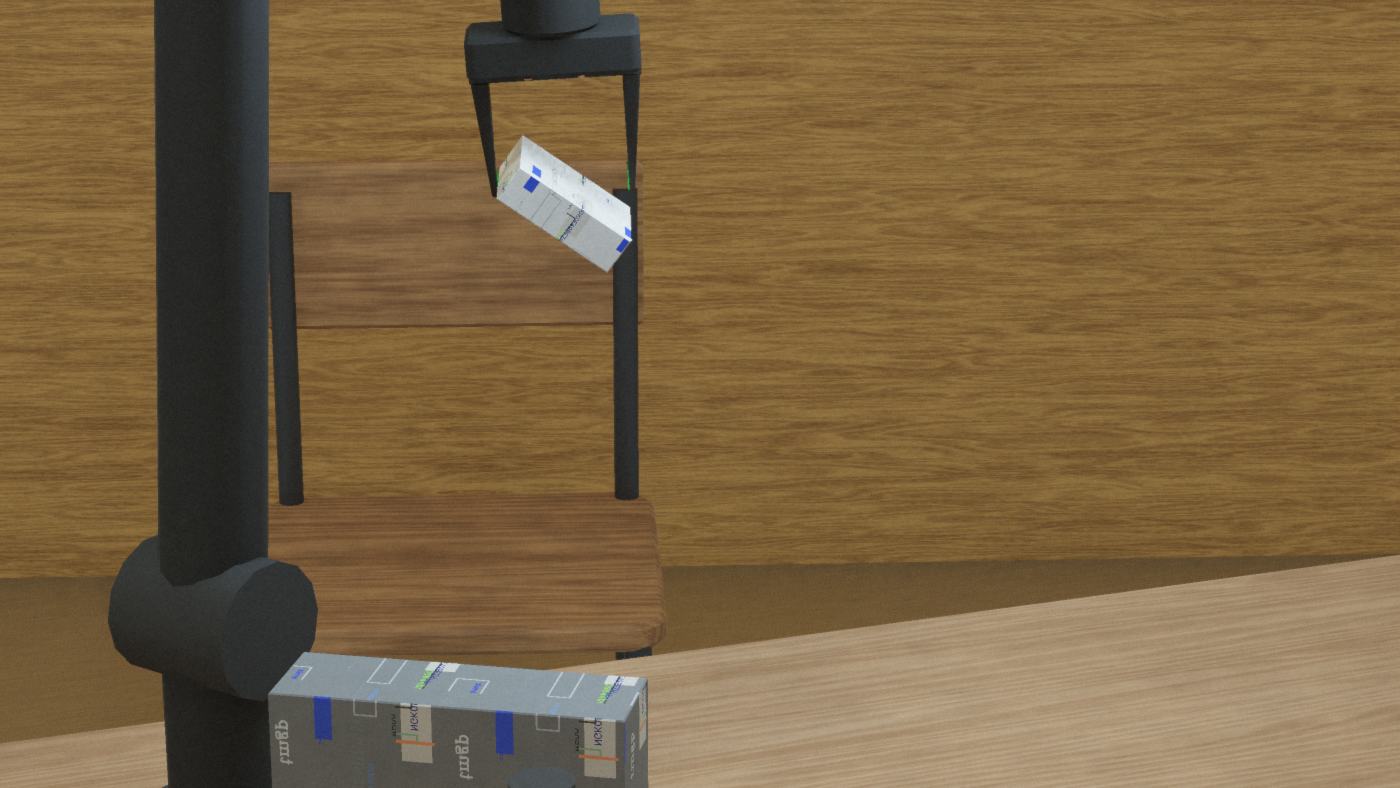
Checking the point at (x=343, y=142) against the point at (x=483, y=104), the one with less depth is the point at (x=483, y=104).
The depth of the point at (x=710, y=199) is 4.21 m.
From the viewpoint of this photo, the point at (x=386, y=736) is 1.51 m away.
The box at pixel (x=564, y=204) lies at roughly 1.84 m from the camera.
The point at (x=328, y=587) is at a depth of 3.00 m.
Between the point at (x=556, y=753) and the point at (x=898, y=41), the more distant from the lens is the point at (x=898, y=41).
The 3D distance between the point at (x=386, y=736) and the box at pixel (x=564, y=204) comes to 0.45 m.
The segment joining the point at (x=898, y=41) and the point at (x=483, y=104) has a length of 2.36 m.
